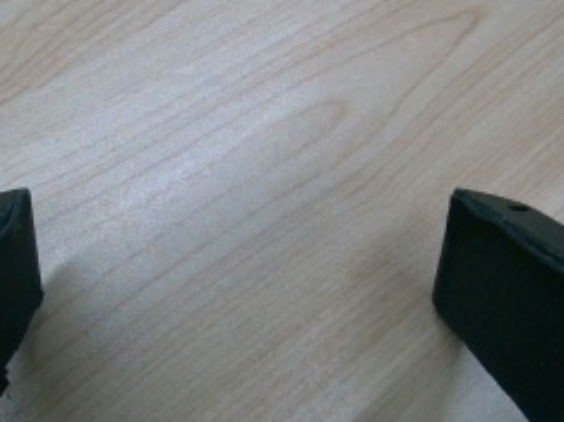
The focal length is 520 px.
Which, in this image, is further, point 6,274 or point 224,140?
point 224,140

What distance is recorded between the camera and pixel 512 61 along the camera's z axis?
14.1cm

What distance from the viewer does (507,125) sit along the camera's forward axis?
131 millimetres

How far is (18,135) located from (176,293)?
52mm

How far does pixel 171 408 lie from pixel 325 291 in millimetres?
38

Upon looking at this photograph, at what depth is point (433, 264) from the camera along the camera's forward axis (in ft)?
0.371

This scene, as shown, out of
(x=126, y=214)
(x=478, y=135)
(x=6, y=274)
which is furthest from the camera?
(x=478, y=135)

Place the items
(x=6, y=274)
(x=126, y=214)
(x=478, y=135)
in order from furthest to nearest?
(x=478, y=135) > (x=126, y=214) > (x=6, y=274)

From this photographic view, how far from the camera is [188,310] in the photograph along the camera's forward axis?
100 mm

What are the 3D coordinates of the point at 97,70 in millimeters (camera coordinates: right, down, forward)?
(-45, -34, 122)

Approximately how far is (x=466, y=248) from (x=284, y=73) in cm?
6.3

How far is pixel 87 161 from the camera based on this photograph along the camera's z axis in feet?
0.364

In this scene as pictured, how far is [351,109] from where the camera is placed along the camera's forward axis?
0.418 ft

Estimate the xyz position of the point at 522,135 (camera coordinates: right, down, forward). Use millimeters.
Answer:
(55, -17, 131)

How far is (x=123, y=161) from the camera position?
11.2cm

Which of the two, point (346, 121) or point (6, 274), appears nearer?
point (6, 274)

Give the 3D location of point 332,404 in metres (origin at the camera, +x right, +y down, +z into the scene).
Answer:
(0.009, 0.036, 0.097)

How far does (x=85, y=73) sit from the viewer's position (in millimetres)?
121

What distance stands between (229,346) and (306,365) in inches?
0.59

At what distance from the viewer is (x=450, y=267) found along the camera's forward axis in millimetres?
95

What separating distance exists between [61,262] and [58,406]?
0.028 m

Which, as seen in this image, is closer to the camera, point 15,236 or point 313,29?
point 15,236
